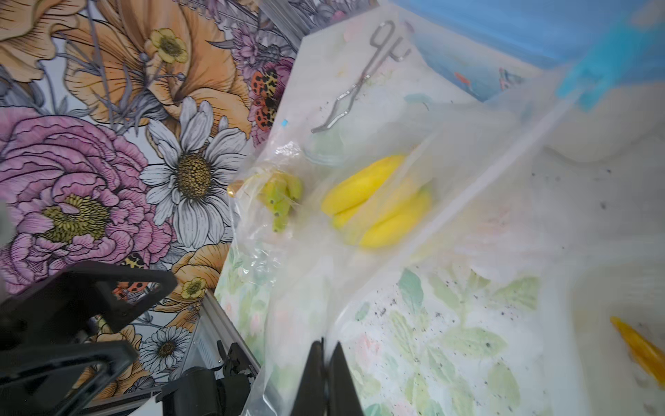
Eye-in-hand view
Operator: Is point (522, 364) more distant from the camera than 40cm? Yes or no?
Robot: No.
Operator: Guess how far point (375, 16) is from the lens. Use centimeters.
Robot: 46.8cm.
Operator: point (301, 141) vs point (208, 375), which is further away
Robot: Point (301, 141).
